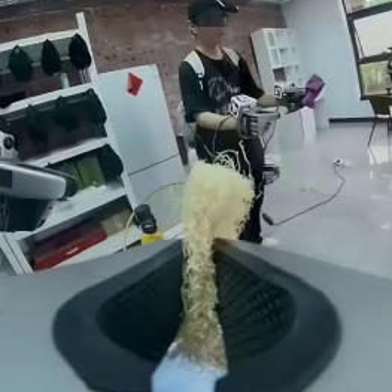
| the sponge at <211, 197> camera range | 0.10 meters |
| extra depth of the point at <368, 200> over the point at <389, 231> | 0.35 meters |
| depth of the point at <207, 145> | 1.10 meters |
